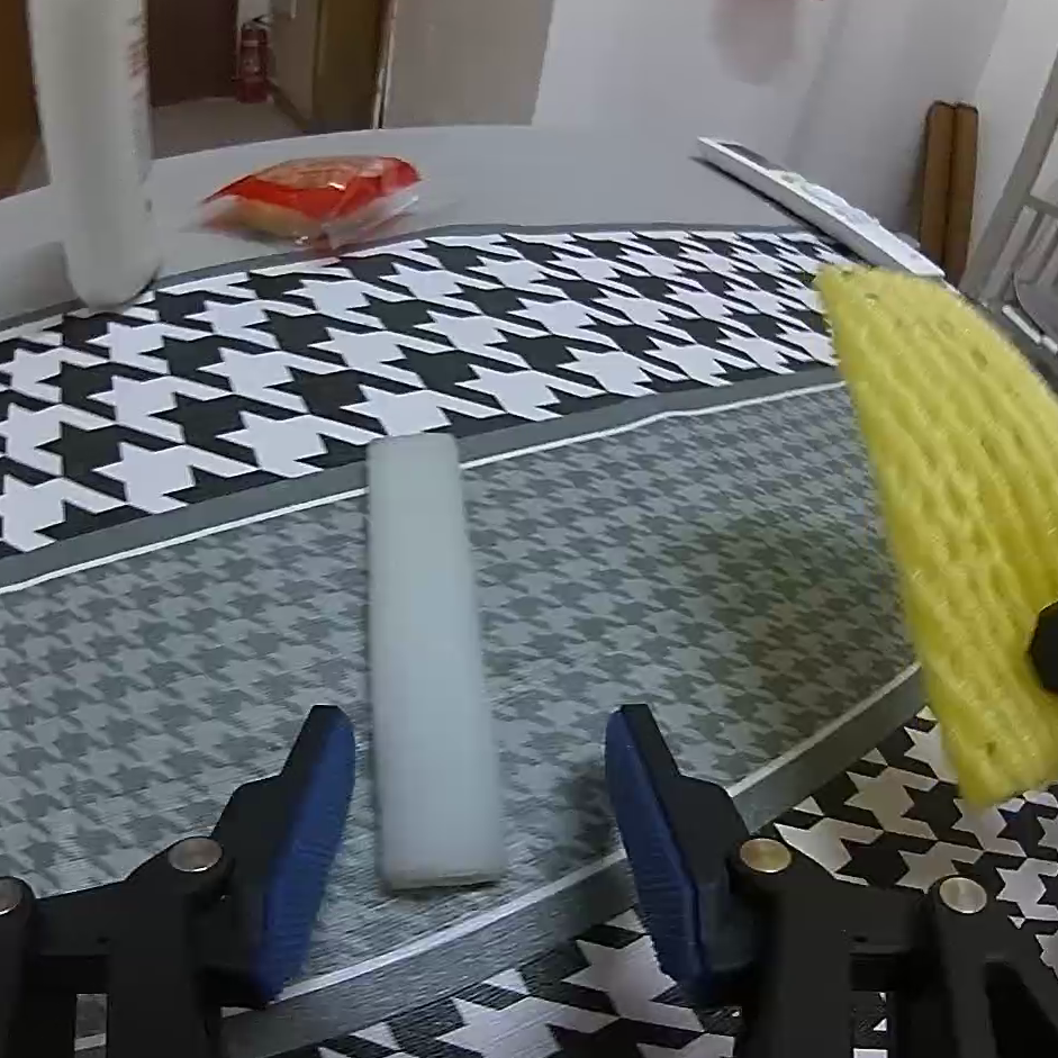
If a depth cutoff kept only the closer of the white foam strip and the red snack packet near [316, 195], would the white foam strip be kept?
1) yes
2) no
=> 1
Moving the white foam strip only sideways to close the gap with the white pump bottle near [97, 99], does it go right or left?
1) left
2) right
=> 1
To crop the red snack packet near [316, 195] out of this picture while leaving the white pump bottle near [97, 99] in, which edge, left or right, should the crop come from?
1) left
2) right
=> 2
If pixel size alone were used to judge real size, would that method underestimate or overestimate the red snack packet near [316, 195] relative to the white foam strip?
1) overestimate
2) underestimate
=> 2
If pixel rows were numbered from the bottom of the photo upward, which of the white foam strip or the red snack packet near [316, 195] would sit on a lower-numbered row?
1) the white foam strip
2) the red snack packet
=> 1
